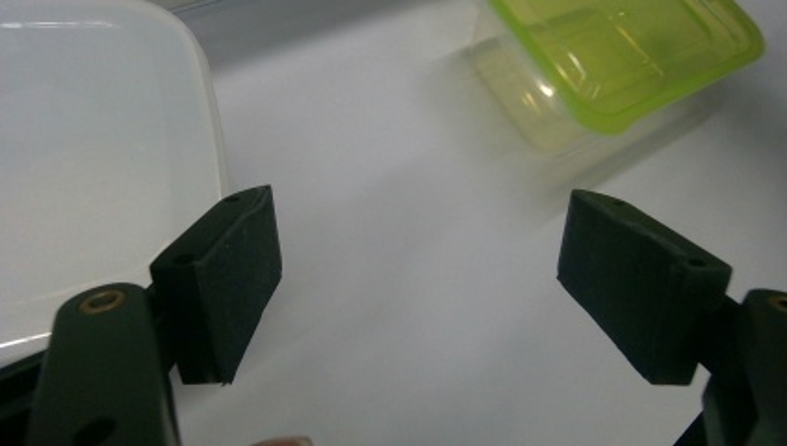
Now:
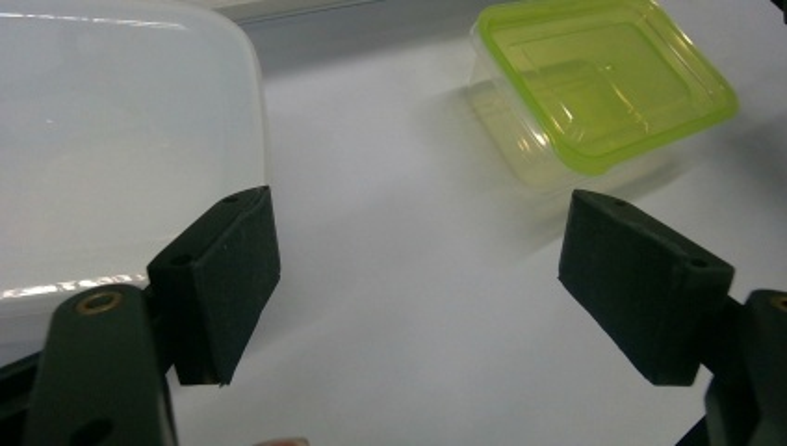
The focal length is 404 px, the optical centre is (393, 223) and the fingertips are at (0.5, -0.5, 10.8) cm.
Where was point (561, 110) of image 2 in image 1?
[572, 65]
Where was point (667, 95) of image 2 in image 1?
[684, 40]
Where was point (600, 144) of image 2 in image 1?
[616, 99]
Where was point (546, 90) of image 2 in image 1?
[555, 43]
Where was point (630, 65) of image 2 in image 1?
[644, 10]
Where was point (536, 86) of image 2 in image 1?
[545, 40]
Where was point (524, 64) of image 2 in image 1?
[530, 16]
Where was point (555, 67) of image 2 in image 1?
[564, 18]
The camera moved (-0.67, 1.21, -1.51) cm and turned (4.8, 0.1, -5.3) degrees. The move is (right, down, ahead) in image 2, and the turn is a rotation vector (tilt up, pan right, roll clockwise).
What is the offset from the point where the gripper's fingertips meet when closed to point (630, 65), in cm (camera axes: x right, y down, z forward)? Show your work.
In image 1: (644, 10)
Lens distortion: too large to triangulate
Depth by eye ~ 25.0 cm
Right of the camera = (x - centre x) * depth / focal length = (630 - 393) * 25.0 / 404 = 14.7 cm
Down from the camera = (y - centre y) * depth / focal length = (65 - 223) * 25.0 / 404 = -9.8 cm
From the fingertips = (right, down, depth) - fingertips = (14.7, -9.8, 25.0) - (0.5, -0.5, 10.8) = (14.2, -9.3, 14.2) cm
Between the fingers? no
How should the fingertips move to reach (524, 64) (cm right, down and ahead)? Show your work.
In image 1: (530, 16)
Lens distortion: too large to triangulate
Depth by eye ~ 22.1 cm
Right of the camera = (x - centre x) * depth / focal length = (524 - 393) * 22.1 / 404 = 7.2 cm
Down from the camera = (y - centre y) * depth / focal length = (64 - 223) * 22.1 / 404 = -8.7 cm
From the fingertips = (right, down, depth) - fingertips = (7.2, -8.7, 22.1) - (0.5, -0.5, 10.8) = (6.7, -8.2, 11.3) cm
Between the fingers? no
